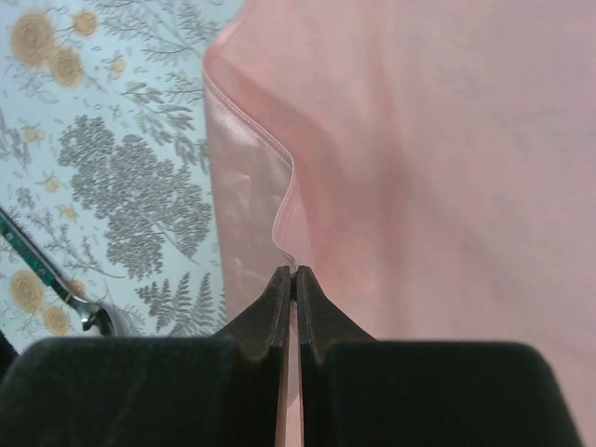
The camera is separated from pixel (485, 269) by 9.2 in.
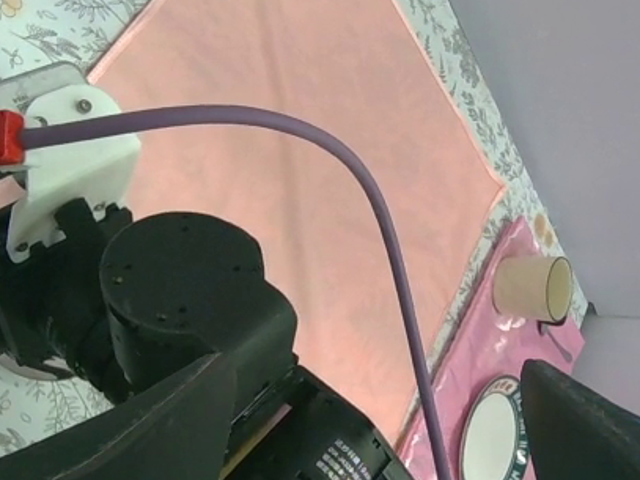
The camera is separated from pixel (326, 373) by 24.4 in.
